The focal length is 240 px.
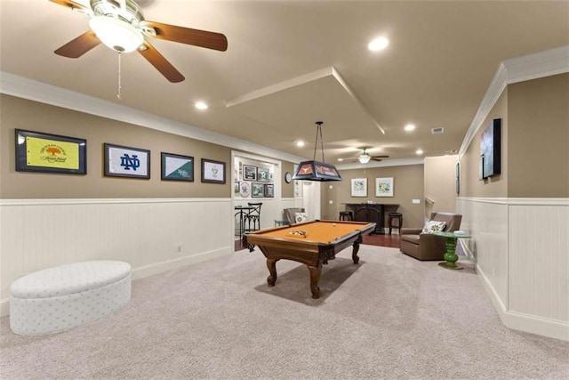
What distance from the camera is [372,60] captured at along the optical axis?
2230mm

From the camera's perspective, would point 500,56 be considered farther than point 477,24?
Yes

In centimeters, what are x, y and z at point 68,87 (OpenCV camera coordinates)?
(-258, -122, 283)

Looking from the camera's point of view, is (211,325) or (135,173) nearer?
(211,325)

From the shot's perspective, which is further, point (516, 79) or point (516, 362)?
point (516, 79)

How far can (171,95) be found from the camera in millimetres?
3051

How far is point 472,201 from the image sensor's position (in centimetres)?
409

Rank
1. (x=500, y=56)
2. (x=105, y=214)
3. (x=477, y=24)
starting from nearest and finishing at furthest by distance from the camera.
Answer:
(x=477, y=24) → (x=500, y=56) → (x=105, y=214)

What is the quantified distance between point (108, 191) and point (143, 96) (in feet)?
4.67

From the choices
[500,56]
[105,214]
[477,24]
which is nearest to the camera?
[477,24]

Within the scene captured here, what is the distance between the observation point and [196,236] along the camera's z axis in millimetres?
4520

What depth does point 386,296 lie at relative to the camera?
2.91 meters

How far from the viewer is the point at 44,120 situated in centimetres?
278

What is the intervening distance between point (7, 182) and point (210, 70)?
8.23 feet

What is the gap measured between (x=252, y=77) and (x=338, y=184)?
7.60m

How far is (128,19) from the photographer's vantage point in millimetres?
1408

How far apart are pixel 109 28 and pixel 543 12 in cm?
283

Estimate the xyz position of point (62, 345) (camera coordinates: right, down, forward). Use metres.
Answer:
(-1.89, 1.32, 2.01)

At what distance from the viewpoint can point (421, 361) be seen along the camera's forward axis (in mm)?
1785

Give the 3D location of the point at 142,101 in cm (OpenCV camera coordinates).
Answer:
(-193, -121, 322)

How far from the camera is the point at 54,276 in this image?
8.00 feet

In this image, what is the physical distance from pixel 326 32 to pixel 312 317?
2613mm

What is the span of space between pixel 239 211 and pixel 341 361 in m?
6.10
